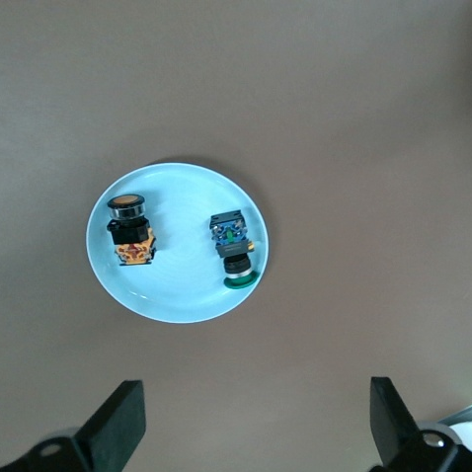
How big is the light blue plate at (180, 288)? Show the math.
Physical size: about 18.4 cm
Edges: (87, 242), (268, 242)
Size in pixels = 268 - 87 = 181 px
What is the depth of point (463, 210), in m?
0.45
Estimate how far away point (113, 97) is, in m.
0.35
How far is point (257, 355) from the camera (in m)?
0.49
